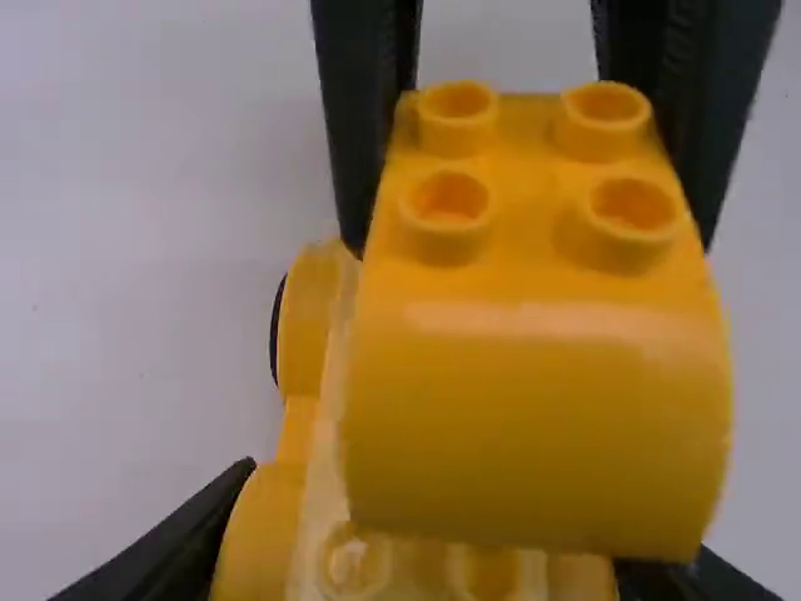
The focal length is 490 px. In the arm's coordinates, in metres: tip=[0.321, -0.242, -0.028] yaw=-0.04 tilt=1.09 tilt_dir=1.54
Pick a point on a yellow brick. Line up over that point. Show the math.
Yellow brick: at (537, 412)
Spot straight below the gripper: (413, 482)
Error right in the image ~ 0.011 m
Error up in the image ~ -0.012 m, after correcting for the viewing angle (in raw pixels, the point is above the landing spot)
Image right, in the arm's axes = (cos(yaw), sin(yaw)) = (cos(-0.04), sin(-0.04)) = (0.999, -0.040)
Image up, in the arm's axes = (-sin(yaw), cos(yaw)) = (0.040, 0.999)
Move = error right * image right + error up * image up = 0.011 * (0.999, -0.040) + (-0.012) * (0.040, 0.999) = (0.011, -0.012) m
Target = tip + move = (0.321, -0.242) + (0.011, -0.012) = (0.332, -0.254) m
Distance to move = sqrt(0.011**2 + (-0.012)**2) = 0.016 m
Already lined up (within 0.02 m)? 0.016 < 0.02, so yes
